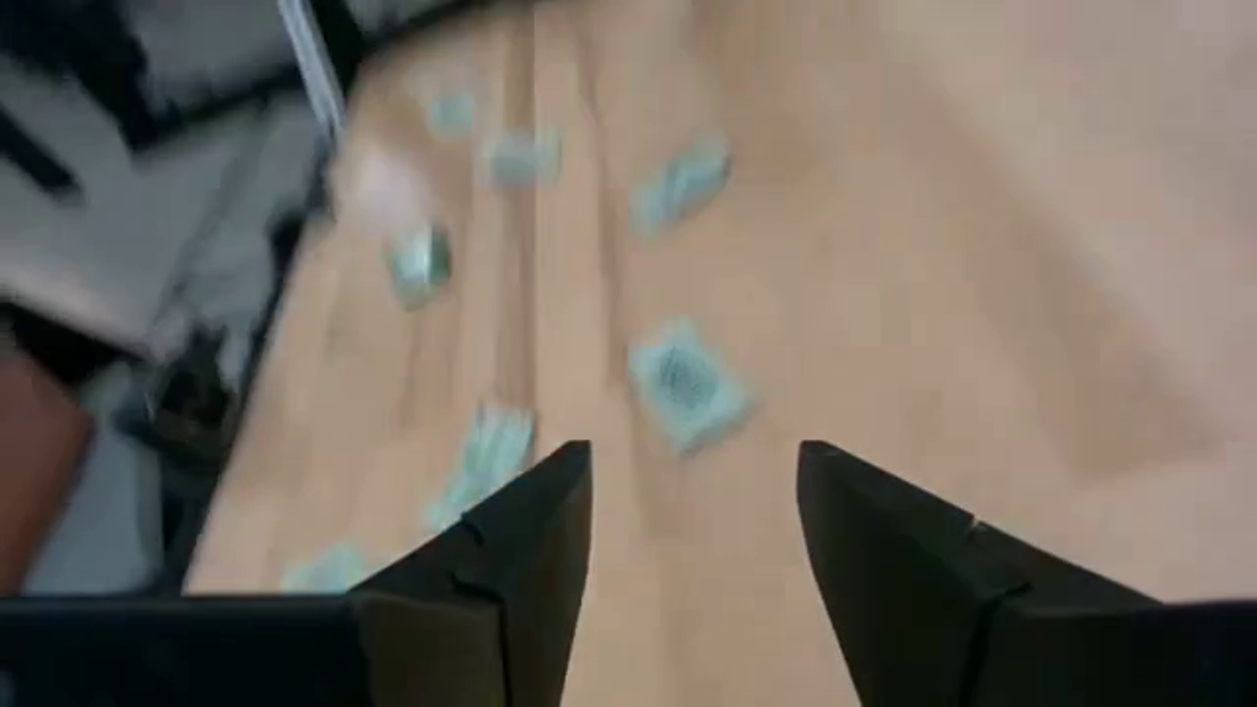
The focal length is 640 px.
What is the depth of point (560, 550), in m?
0.080
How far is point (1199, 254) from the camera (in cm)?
22.7
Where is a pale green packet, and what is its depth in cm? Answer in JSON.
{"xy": [692, 391], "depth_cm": 26.6}
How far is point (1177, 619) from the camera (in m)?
0.039
